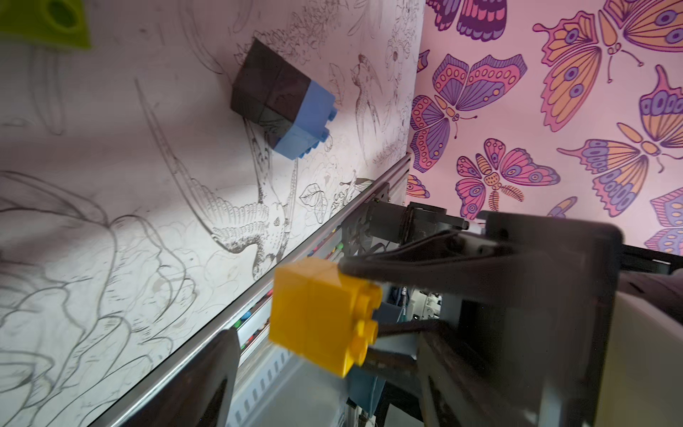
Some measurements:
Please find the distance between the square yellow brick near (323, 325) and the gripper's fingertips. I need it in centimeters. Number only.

0.8

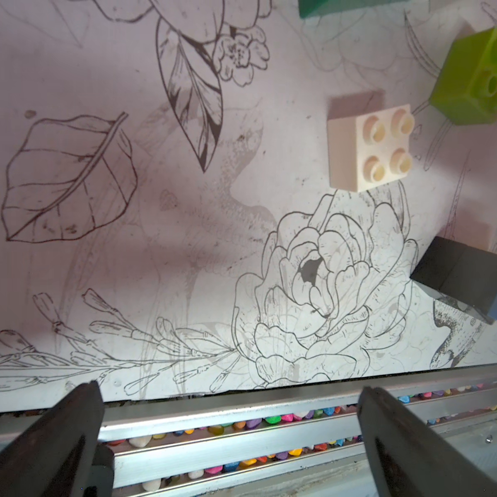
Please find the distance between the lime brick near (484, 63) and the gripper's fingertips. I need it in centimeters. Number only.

18.7

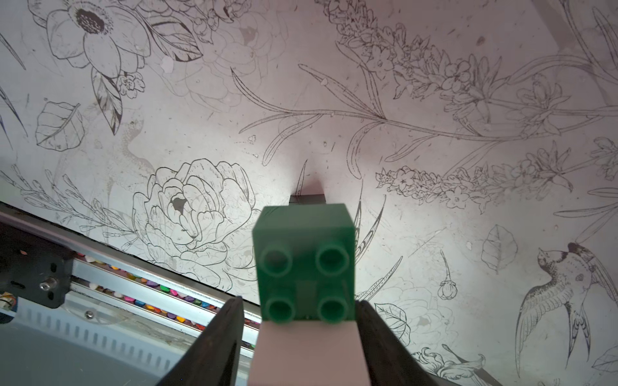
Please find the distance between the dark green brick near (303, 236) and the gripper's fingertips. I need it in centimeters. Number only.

4.9

